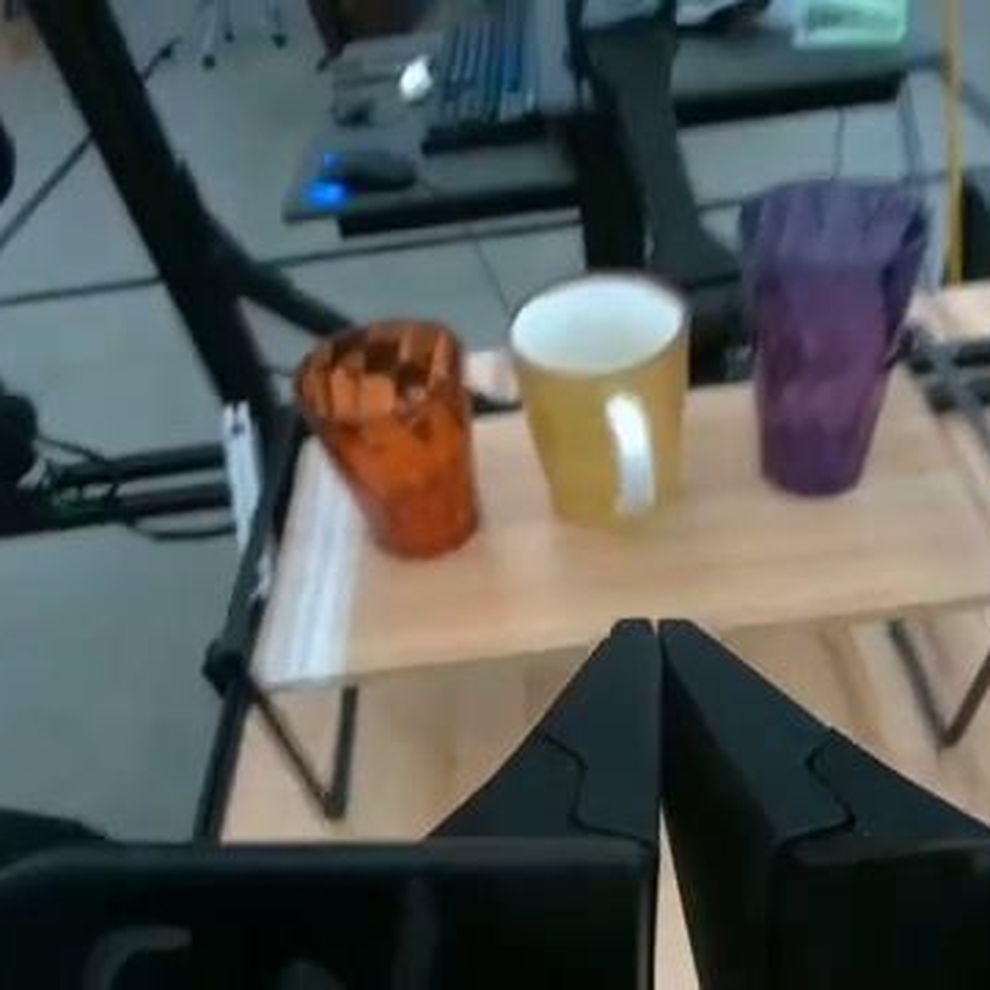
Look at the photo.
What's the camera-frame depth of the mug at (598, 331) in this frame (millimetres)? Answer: approx. 474 mm
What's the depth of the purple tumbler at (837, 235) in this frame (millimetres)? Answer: approx. 445 mm
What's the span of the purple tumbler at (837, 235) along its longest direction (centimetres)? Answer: approx. 17.4 cm
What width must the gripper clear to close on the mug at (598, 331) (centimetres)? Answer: approx. 8.3 cm
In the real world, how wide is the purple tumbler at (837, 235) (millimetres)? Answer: approx. 76 mm
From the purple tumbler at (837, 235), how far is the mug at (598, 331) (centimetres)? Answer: approx. 12.9 cm
